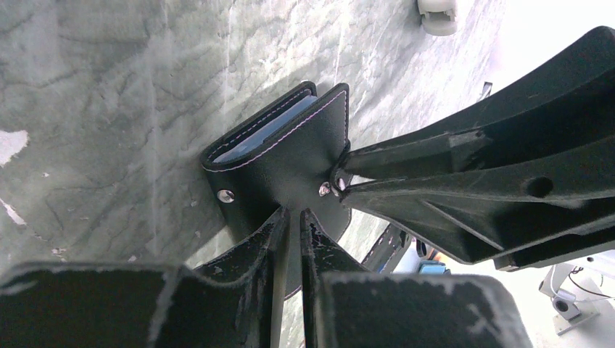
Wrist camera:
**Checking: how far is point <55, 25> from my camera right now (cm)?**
Maybe 7 cm.

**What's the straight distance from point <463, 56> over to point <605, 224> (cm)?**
approx 31 cm

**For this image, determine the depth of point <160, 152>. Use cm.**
Around 11 cm.

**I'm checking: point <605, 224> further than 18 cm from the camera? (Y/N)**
N

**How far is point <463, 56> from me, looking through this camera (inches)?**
Maybe 15 in.

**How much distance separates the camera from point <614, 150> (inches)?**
The camera is 4 in from point <614, 150>.

